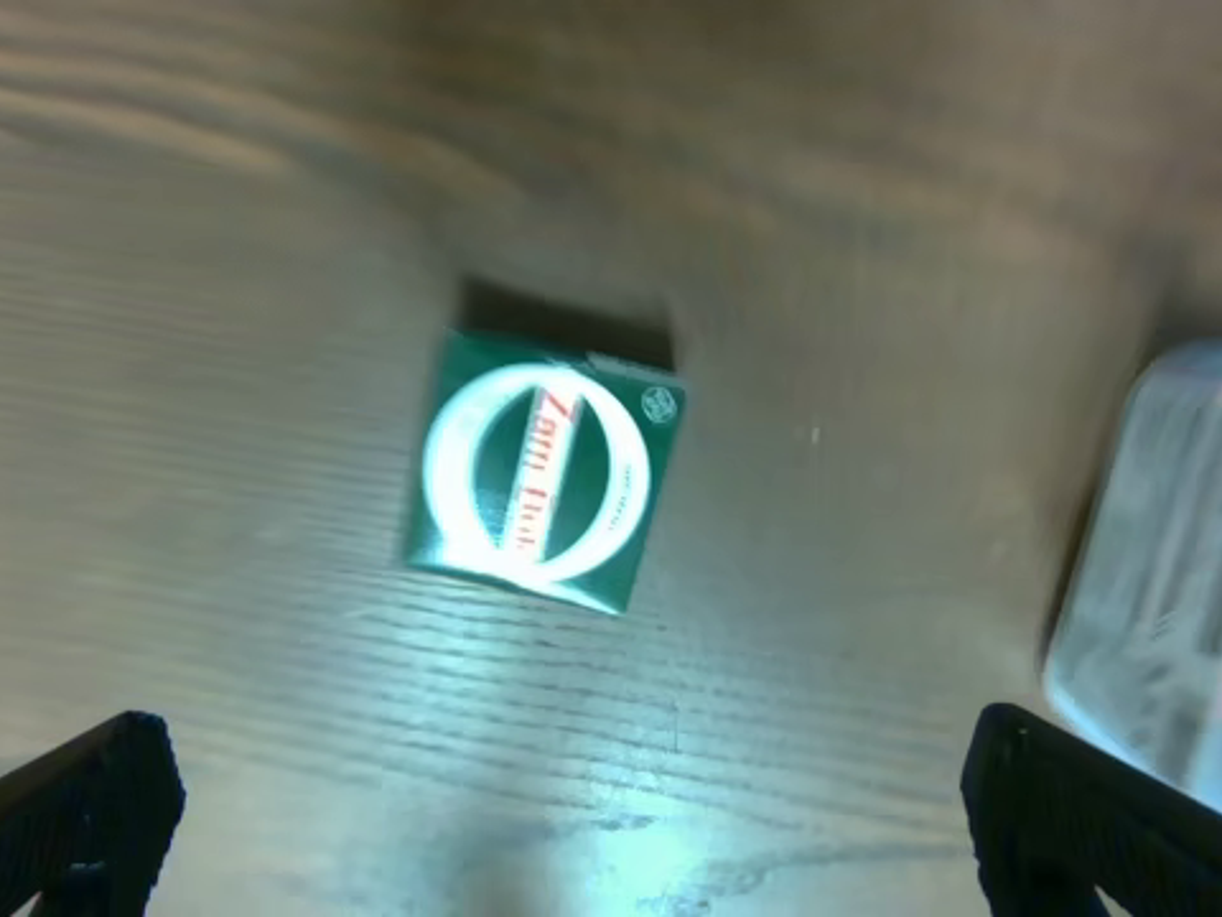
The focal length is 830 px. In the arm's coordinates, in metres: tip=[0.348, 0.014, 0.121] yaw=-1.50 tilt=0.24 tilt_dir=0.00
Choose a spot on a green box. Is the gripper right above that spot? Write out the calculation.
Green box: pixel (553, 424)
Going straight down, the gripper lands at: (540, 491)
Offset right in the picture ≈ 0.003 m
Offset up in the picture ≈ 0.017 m
Picture right, in the arm's axes = (cos(yaw), sin(yaw)) = (cos(-1.50), sin(-1.50)) = (0.071, -0.997)
Picture up, in the arm's axes = (-sin(yaw), cos(yaw)) = (0.997, 0.071)
Move = offset right · picture right + offset up · picture up = 0.003 · (0.071, -0.997) + 0.017 · (0.997, 0.071) = (0.017, -0.002) m
New position = tip + move = (0.348, 0.014) + (0.017, -0.002) = (0.365, 0.012) m
Length of the move = √(0.017² + (-0.002)²) = 0.017 m
Lined up (within 0.02 m)? 0.017 < 0.02, so yes
